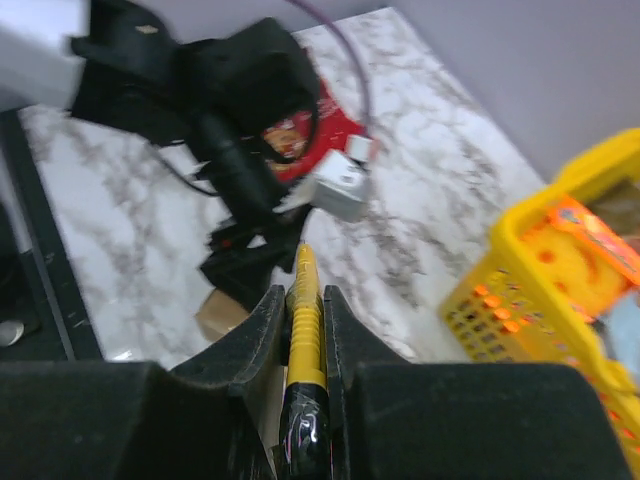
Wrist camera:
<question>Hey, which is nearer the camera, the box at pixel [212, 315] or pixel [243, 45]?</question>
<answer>pixel [243, 45]</answer>
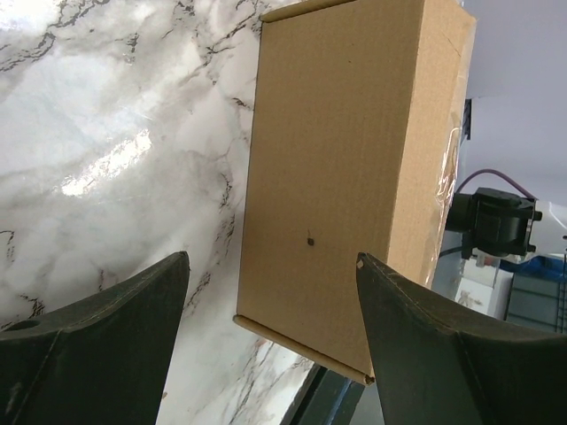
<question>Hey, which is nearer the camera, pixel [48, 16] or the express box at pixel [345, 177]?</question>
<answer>pixel [48, 16]</answer>
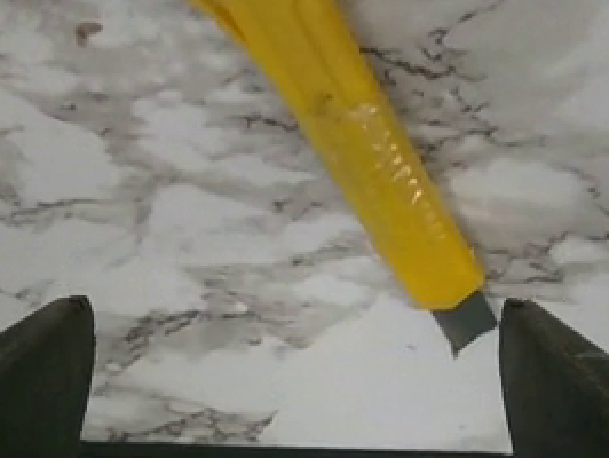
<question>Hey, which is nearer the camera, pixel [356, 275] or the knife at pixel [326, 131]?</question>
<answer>knife at pixel [326, 131]</answer>
